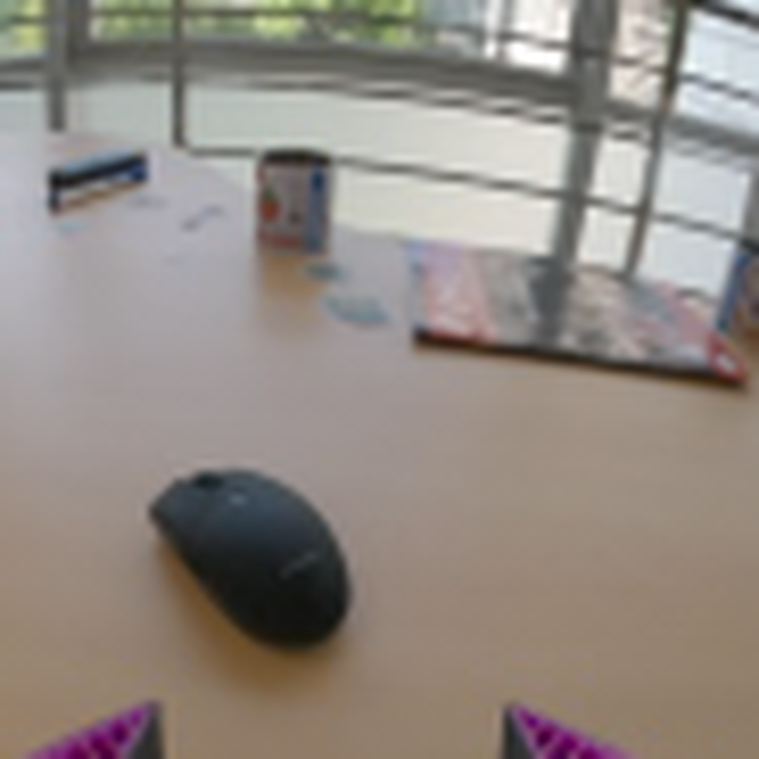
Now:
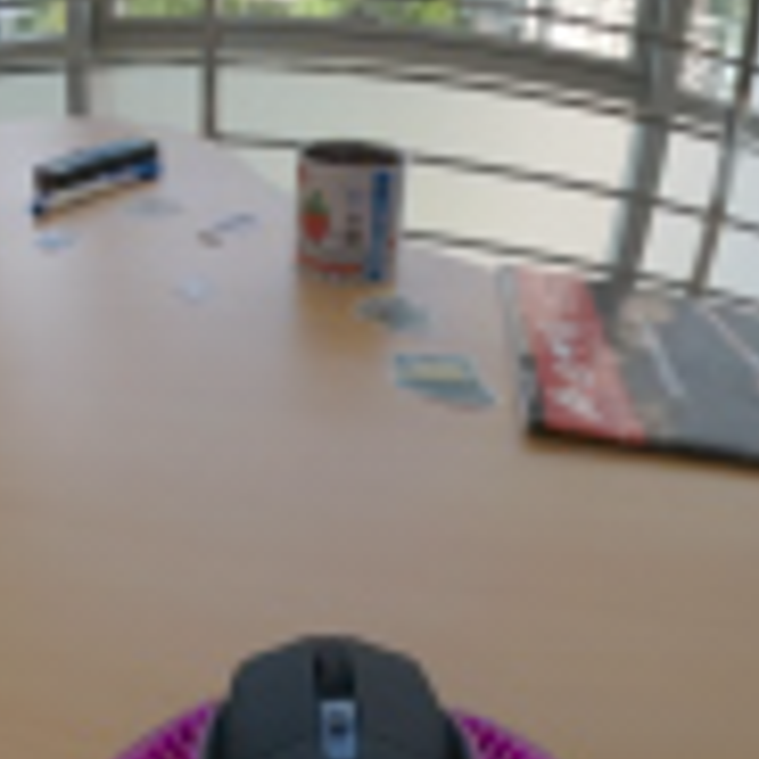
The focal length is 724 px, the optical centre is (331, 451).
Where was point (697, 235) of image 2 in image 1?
[627, 229]
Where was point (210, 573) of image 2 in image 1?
[198, 414]
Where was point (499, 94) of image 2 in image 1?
[446, 107]
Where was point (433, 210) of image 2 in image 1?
[389, 212]
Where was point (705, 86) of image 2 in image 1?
[633, 93]
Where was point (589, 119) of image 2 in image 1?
[527, 127]
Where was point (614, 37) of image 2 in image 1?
[550, 51]
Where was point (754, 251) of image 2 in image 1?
[679, 242]
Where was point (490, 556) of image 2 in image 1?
[380, 406]
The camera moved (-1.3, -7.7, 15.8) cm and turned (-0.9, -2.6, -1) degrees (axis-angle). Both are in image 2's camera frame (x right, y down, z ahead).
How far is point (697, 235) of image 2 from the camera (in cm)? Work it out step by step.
Same point in image 1: (627, 229)
Lens distortion: too large to triangulate
Estimated depth ~ 161.0 cm
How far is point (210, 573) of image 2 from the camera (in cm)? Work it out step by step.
Same point in image 1: (198, 414)
Lens distortion: small
With the camera's turn undone = (198, 414) rotated by (0.9, 2.6, 1) degrees = (232, 401)
Shift in y = 401 - 573 = -172 px
Pixels from centre = 401 - 451 = -50 px
Depth = (focal length * move down - pixels from centre * move ahead) / shift = (724 * (-7.7) - (-50) * 15.8) / (-172) = (-5574.8 - (-790)) / (-172) = -4784.8 / (-172) = 27.8 cm
